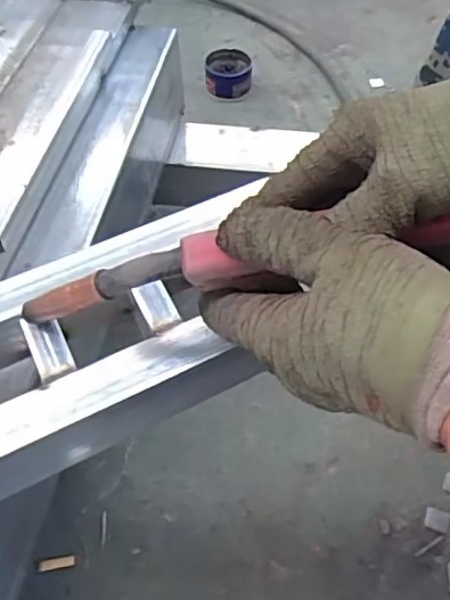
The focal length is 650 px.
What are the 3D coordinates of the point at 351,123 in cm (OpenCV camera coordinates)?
(6.2, -8.7, 30.5)

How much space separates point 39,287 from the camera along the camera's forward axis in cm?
41.1

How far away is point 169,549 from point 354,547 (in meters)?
0.187

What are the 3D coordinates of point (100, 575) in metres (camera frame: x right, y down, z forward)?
(-0.116, 0.261, 0.668)

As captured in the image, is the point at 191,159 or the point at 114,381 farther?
the point at 191,159

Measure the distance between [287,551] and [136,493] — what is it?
166 mm

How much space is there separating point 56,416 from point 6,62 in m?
0.427

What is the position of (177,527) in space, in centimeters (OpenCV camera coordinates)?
(-4.6, 22.7, 69.1)

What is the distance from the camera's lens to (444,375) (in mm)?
232

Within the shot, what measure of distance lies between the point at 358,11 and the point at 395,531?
0.929 meters

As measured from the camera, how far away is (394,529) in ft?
2.242

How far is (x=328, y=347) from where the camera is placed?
0.261 m

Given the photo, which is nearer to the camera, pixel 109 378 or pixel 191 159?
pixel 109 378

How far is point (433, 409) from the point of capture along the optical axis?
236mm

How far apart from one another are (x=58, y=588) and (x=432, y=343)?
1.797ft

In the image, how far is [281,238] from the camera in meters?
0.286

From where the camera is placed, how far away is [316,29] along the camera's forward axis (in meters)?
1.145

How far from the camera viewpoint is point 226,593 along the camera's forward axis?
660 mm

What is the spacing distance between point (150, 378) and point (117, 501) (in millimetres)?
365

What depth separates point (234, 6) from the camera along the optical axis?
1184mm
